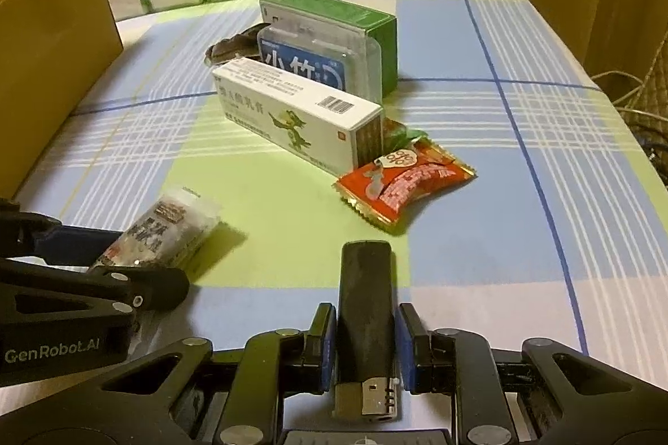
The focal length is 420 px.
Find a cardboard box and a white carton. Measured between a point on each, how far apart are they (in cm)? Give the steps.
Cardboard box: pixel (13, 91), depth ~ 23.2 cm
White carton: pixel (330, 127), depth ~ 21.3 cm
Difference in the image plane ~ 26.0 cm
Depth difference = 23.2 - 21.3 = 1.9 cm
Distance = sqrt(difference in the image plane**2 + depth difference**2) = sqrt(26.0**2 + 1.9**2) = 26.1 cm
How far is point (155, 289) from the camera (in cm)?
16.2
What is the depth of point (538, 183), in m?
0.227
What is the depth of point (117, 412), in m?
0.056
